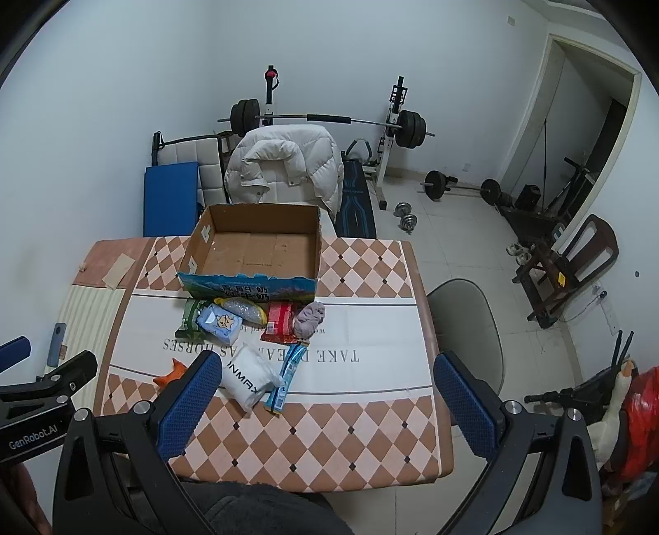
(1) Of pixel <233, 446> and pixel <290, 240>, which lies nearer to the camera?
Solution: It looks like pixel <233, 446> is nearer.
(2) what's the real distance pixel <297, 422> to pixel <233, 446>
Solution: I'd say 14.2 cm.
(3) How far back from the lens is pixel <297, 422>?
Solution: I'd say 44.4 cm.
